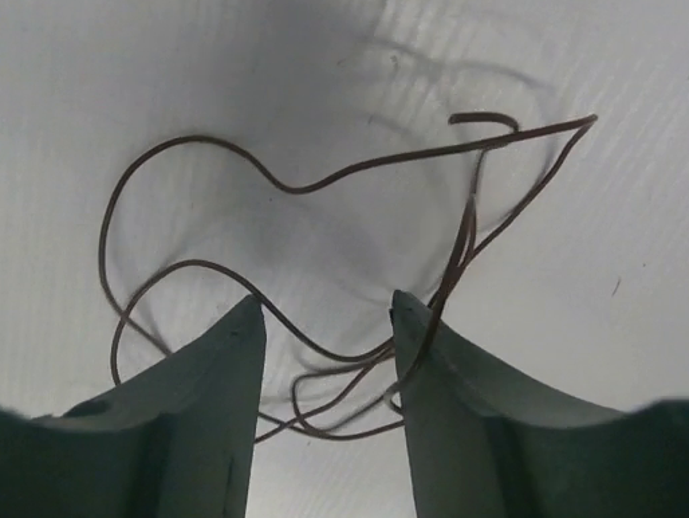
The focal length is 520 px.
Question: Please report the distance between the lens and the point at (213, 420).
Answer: 90 mm

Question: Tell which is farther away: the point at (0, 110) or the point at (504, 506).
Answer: the point at (0, 110)

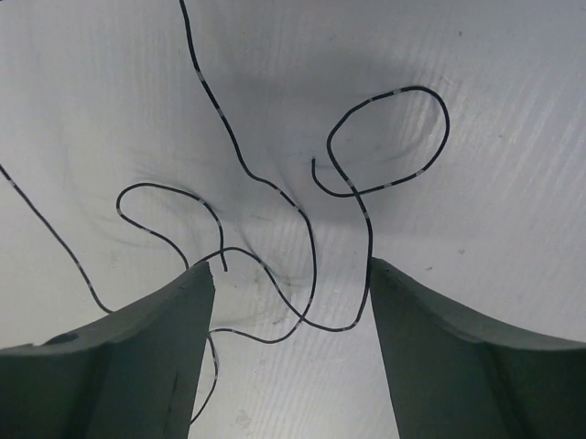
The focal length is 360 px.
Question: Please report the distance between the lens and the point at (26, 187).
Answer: 176 mm

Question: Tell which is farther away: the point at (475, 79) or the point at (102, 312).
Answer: the point at (102, 312)

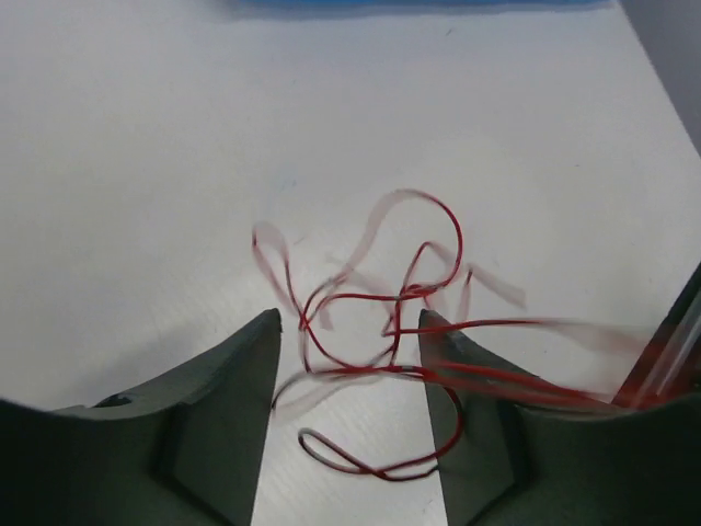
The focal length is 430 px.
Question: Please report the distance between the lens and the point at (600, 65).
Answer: 456 mm

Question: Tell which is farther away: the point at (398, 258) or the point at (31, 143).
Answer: the point at (398, 258)

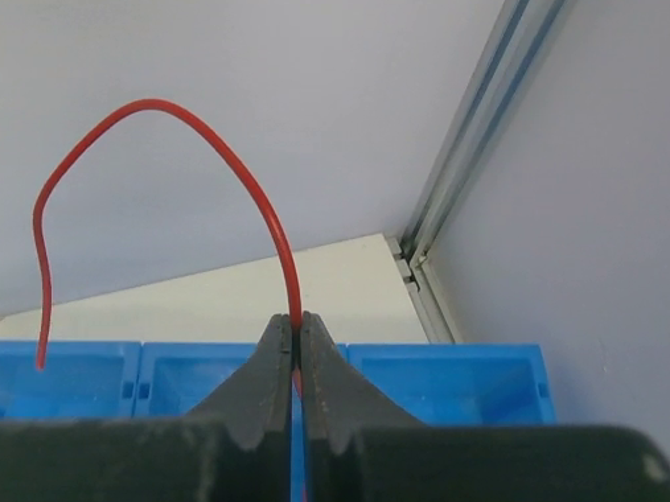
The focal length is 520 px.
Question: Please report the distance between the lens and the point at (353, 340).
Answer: 511 mm

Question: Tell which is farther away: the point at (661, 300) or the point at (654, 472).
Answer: the point at (661, 300)

